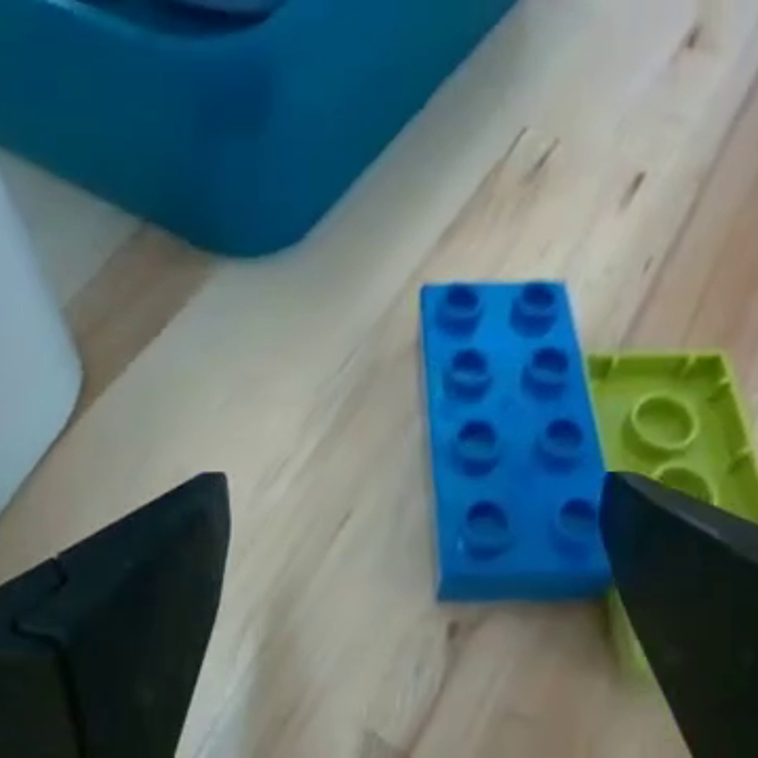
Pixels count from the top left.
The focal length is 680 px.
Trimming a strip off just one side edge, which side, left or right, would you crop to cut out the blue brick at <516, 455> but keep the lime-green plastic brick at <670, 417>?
Left.
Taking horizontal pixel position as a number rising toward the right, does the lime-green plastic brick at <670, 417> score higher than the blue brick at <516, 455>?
Yes.
